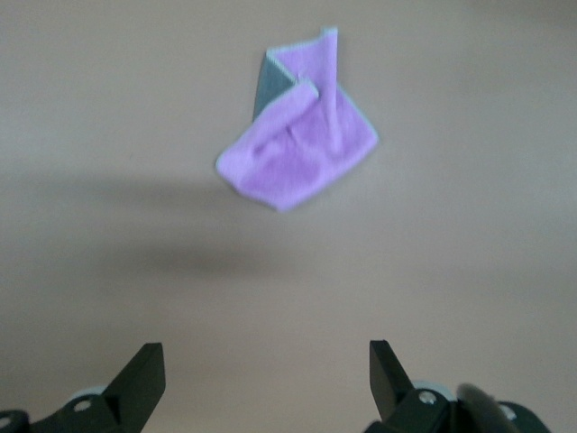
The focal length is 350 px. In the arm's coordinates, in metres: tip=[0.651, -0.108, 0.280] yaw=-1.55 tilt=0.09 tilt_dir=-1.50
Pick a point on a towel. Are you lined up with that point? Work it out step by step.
Towel: at (307, 135)
Going straight down, the gripper lands at: (260, 240)
Error right in the image ~ 0.061 m
Error up in the image ~ 0.130 m
Image right, in the arm's axes = (cos(yaw), sin(yaw)) = (cos(-1.55), sin(-1.55)) = (0.021, -1.000)
Image up, in the arm's axes = (-sin(yaw), cos(yaw)) = (1.000, 0.021)
Move = error right * image right + error up * image up = 0.061 * (0.021, -1.000) + 0.130 * (1.000, 0.021) = (0.131, -0.058) m
Target = tip + move = (0.651, -0.108) + (0.131, -0.058) = (0.782, -0.166) m
Length of the move = sqrt(0.131**2 + (-0.058)**2) = 0.143 m
Lined up (within 0.02 m)? 0.143 >= 0.02, so no
